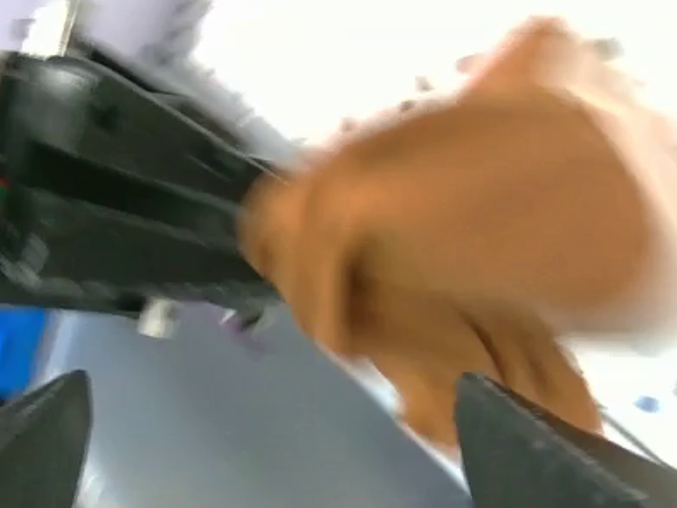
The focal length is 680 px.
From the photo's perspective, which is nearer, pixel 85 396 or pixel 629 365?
pixel 85 396

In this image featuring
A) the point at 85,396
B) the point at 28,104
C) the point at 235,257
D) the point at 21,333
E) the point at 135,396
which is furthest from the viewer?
the point at 21,333

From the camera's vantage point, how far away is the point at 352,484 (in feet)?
1.847

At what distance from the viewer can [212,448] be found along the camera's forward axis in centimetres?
68.4

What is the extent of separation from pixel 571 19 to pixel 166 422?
0.559 meters

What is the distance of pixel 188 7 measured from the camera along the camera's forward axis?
69.8 cm

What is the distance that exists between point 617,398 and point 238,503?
0.391m

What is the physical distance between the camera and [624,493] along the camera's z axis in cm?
8.2

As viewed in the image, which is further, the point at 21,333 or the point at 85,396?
the point at 21,333

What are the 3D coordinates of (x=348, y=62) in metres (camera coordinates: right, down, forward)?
(0.007, -0.153, 0.562)

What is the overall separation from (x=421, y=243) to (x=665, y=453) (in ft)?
1.030

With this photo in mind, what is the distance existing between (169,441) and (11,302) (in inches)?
23.97

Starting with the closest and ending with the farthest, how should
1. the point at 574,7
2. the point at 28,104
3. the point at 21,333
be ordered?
the point at 28,104, the point at 574,7, the point at 21,333

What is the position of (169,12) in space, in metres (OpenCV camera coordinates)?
(-0.188, -0.267, 0.757)

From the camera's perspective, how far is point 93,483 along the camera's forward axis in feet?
2.801

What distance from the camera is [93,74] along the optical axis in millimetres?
166

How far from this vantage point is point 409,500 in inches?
20.70

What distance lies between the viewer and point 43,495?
11.2 centimetres

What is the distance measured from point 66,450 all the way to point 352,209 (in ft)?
0.302

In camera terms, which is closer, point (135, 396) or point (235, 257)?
point (235, 257)

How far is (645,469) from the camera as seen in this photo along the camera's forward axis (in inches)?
3.64

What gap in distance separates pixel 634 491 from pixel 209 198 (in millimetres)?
139

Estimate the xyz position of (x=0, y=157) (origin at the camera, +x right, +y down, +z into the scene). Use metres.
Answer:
(-0.085, -0.024, 0.165)
